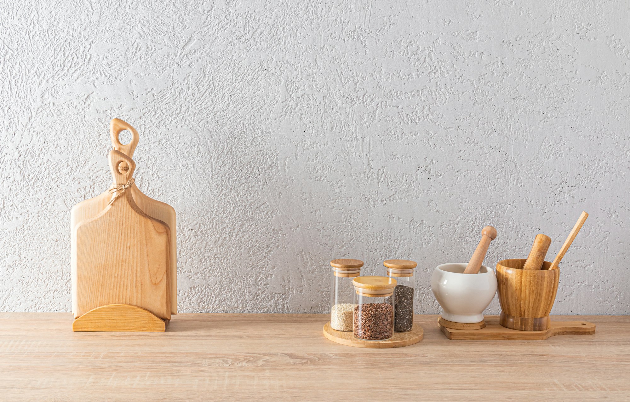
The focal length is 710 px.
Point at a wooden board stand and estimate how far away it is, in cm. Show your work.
Position in the image: (516, 334)
Opposite edges: (443, 332), (594, 329)
Size in pixels = sqrt((594 - 443)**2 + (332 - 329)**2) = 151 px
True size ~ 26.6 cm
Distance from the camera = focal length * true size / size in pixels = 710 * 26.6 / 151 = 125.1 cm
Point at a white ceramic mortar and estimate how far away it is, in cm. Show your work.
Position in the image: (463, 291)
Opposite edges: (431, 279), (490, 301)
Size in pixels = sqrt((490 - 431)**2 + (301 - 279)**2) = 63 px
True size ~ 11.1 cm
Distance from the camera = focal length * true size / size in pixels = 710 * 11.1 / 63 = 125.1 cm
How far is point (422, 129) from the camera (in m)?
1.361
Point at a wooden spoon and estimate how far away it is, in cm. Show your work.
Position in the image: (569, 240)
Opposite edges: (551, 269), (586, 213)
Size in pixels = sqrt((586 - 551)**2 + (269 - 213)**2) = 66 px
True size ~ 11.7 cm
Distance from the camera = focal length * true size / size in pixels = 710 * 11.7 / 66 = 125.9 cm
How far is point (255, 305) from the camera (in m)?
1.387
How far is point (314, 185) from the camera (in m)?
1.367
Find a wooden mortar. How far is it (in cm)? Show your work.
Position in the image: (526, 295)
Opposite edges: (521, 258), (530, 330)
Size in pixels = sqrt((530 - 521)**2 + (330 - 258)**2) = 73 px
True size ~ 12.8 cm
Distance from the camera = focal length * true size / size in pixels = 710 * 12.8 / 73 = 124.5 cm
